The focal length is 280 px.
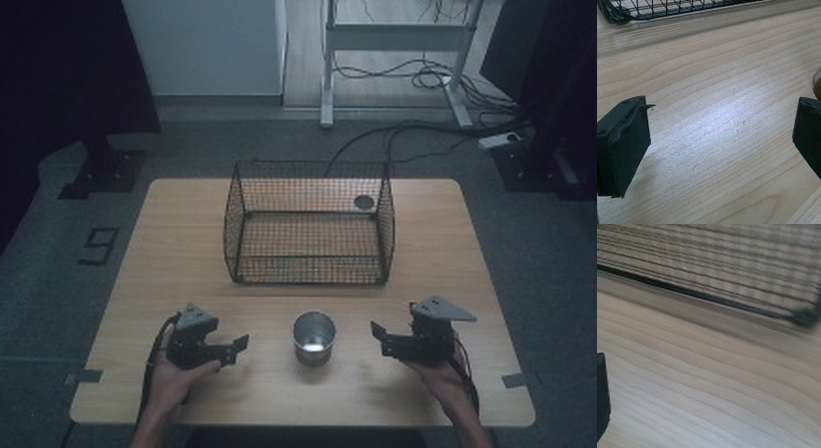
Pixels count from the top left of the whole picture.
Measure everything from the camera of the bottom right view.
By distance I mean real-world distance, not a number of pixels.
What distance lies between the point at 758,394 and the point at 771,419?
1.9cm

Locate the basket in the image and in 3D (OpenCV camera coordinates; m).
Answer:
(707, 247), at (-0.002, -0.095, 0.308)

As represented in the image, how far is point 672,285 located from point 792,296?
0.358 ft

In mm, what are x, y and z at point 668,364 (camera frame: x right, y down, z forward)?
(-30, 22, 209)

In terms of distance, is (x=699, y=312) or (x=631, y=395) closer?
(x=631, y=395)

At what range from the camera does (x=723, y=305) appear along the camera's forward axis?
246mm

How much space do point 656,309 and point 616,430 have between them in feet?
0.374

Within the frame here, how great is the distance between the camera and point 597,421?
0.080 meters

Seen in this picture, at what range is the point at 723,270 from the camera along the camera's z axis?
0.277 m

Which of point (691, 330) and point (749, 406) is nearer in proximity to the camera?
point (749, 406)

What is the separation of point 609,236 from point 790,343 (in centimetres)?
26.7

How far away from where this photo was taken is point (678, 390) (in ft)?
0.632

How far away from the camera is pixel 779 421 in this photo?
17.1 cm

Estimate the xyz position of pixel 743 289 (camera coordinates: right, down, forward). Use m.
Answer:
(0.031, -0.042, 0.257)

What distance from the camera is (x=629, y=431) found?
17.5cm

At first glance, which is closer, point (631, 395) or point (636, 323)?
point (631, 395)

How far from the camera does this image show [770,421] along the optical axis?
0.171 m

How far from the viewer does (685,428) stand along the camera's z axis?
0.570 feet
